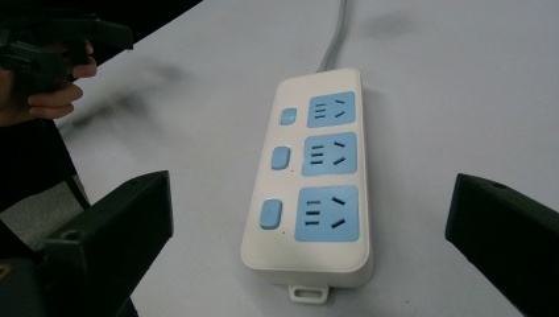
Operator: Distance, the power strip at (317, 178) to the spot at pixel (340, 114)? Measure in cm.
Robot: Approx. 5.6 centimetres.
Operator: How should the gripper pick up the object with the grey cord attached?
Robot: Grip it across the narrow sides of its body and lift gently so the cord isn't pulled.
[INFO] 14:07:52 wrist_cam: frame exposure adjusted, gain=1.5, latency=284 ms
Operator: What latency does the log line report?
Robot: The log line reports a latency of 284 ms.
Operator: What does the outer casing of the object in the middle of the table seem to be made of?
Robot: It seems to be made of hard plastic.
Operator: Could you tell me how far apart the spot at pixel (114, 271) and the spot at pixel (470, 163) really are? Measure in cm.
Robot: Approx. 19.9 centimetres.
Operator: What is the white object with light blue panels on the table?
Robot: It is a power strip with three sets of sockets and three switches.
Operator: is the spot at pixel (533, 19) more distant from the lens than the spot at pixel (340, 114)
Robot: Yes.
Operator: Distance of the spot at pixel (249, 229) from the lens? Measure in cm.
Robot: Approx. 16.9 centimetres.
